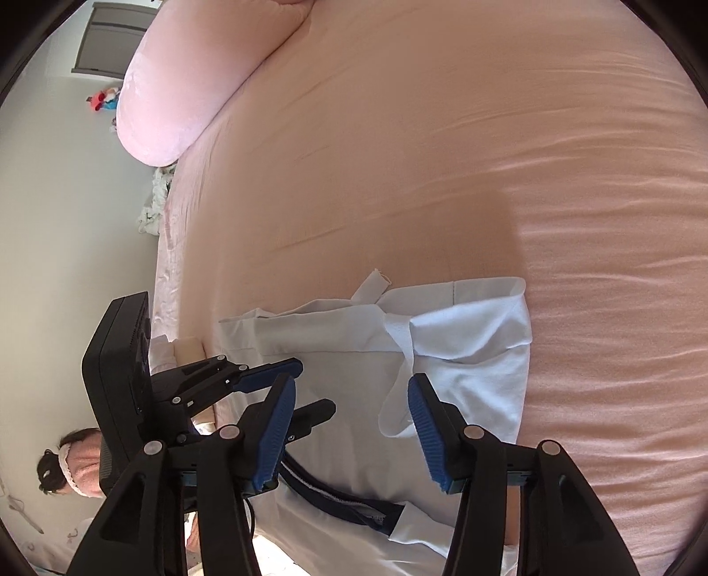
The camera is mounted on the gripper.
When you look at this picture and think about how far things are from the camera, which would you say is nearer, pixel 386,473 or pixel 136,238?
pixel 386,473
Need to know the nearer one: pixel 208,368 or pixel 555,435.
pixel 555,435
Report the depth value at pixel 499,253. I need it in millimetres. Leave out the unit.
145
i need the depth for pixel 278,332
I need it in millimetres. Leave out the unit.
223
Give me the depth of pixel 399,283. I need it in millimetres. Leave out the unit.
189
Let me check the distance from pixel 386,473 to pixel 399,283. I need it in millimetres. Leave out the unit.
140
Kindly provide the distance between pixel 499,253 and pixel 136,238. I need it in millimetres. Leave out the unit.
2600
